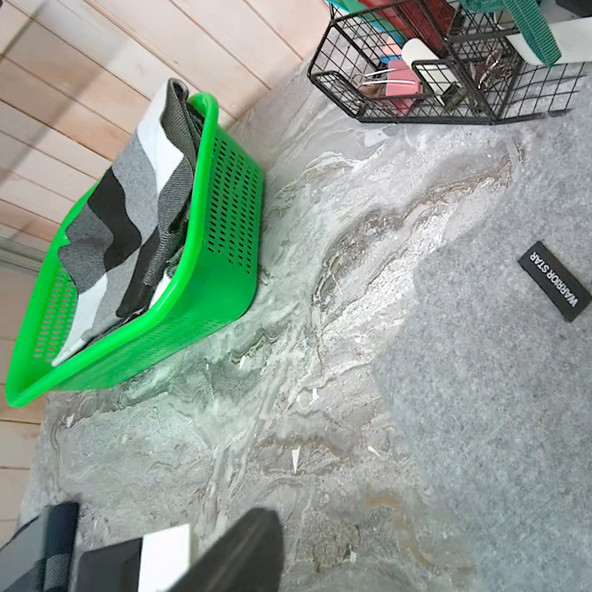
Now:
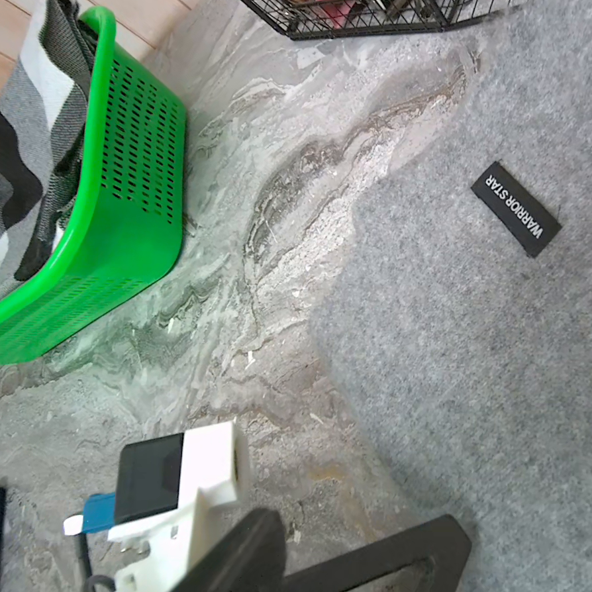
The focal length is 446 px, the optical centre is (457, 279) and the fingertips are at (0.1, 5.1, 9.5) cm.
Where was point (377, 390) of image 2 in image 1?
[434, 427]
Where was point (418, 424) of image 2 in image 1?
[469, 458]
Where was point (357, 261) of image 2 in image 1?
[419, 316]
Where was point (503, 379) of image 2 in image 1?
[543, 422]
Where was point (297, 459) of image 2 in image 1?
[354, 486]
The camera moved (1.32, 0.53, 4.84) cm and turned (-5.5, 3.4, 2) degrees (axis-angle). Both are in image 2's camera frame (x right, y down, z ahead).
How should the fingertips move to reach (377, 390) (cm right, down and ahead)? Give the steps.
Same point in image 1: (434, 427)
Lens distortion: small
With the camera's turn undone = (434, 427) rotated by (5.5, -3.4, -2) degrees = (413, 382)
Parallax in x = 413 − 377 = 36 px
Pixels from centre = 413 − 457 = -44 px
Depth = (focal length × move right − pixels from centre × move ahead) ÷ parallax = (446 × 1.32 − (-44) × 4.84) ÷ 36 = (588.72 − (-212.96)) ÷ 36 = 801.68 ÷ 36 = 22.3 cm
Right of the camera ≈ -4.0 cm
Down from the camera ≈ 5.2 cm
Offset = (right, down, depth) − fingertips = (-4.0, 5.2, 22.3) − (0.1, 5.1, 9.5) = (-4.1, 0.1, 12.8) cm
Between the fingers? no
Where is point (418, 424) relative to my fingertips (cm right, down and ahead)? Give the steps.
Same point in image 1: (469, 458)
Lens distortion: small
With the camera's turn undone = (469, 458) rotated by (5.5, -3.4, -2) degrees = (448, 410)
Parallax in x = 448 − 418 = 30 px
Pixels from centre = 448 − 457 = -9 px
Depth = (focal length × move right − pixels from centre × move ahead) ÷ parallax = (446 × 1.32 − (-9) × 4.84) ÷ 30 = (588.72 − (-43.56)) ÷ 30 = 632.28 ÷ 30 = 21.1 cm
Right of the camera ≈ -1.9 cm
Down from the camera ≈ 6.4 cm
Offset = (right, down, depth) − fingertips = (-1.9, 6.4, 21.1) − (0.1, 5.1, 9.5) = (-2.0, 1.3, 11.6) cm
Between the fingers? no
